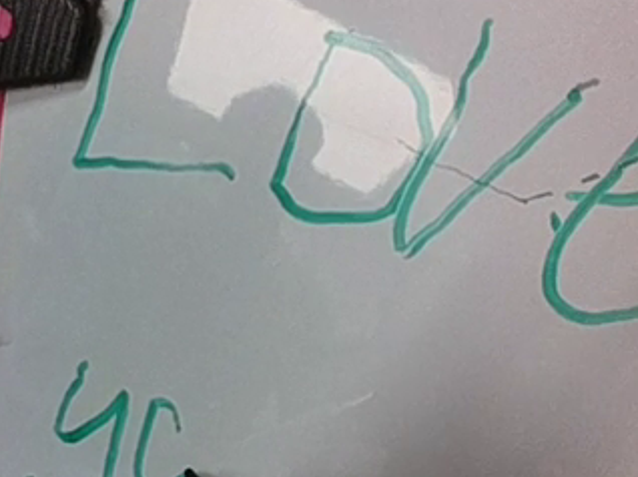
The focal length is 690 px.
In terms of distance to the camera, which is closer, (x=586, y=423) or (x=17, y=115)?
(x=586, y=423)

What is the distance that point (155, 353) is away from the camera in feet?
0.445

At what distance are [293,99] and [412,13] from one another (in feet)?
0.084

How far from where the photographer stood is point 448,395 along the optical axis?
12.1cm

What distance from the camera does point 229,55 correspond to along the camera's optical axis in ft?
0.399

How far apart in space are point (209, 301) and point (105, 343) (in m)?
0.027

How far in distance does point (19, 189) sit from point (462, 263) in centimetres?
9.1

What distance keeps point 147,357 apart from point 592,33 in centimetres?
10.4

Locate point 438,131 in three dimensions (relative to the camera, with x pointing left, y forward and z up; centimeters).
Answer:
(-2.0, 11.4, 1.8)

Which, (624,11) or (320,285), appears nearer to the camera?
(624,11)

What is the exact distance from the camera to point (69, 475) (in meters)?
0.147

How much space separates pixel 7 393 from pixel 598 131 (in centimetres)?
13.7

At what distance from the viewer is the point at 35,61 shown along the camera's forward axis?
0.124 metres

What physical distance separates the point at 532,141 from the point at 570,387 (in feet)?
0.139

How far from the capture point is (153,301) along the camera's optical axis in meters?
0.134

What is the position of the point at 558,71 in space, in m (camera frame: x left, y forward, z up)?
(-0.039, 0.107, 0.028)

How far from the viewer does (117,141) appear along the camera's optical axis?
130mm

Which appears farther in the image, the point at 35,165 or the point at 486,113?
the point at 35,165

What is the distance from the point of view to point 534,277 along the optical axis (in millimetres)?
114

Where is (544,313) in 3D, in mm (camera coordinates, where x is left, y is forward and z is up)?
(-39, 114, -12)

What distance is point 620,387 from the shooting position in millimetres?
112
